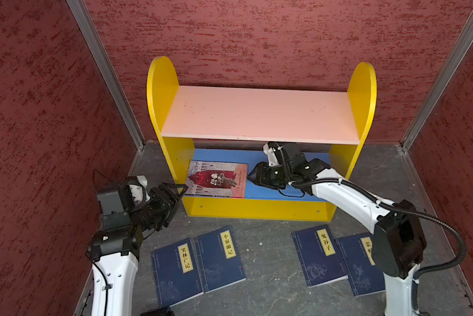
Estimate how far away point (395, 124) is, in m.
1.195
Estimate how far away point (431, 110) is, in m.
1.103
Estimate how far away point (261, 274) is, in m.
0.874
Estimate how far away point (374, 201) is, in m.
0.554
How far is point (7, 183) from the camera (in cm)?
61.5
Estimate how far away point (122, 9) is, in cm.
84.2
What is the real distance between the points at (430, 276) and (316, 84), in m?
0.746
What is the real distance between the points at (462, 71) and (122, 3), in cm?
110.7
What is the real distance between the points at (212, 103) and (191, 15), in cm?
31.1
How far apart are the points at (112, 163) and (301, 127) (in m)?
0.757
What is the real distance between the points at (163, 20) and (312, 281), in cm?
92.9
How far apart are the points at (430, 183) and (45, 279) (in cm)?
131.8
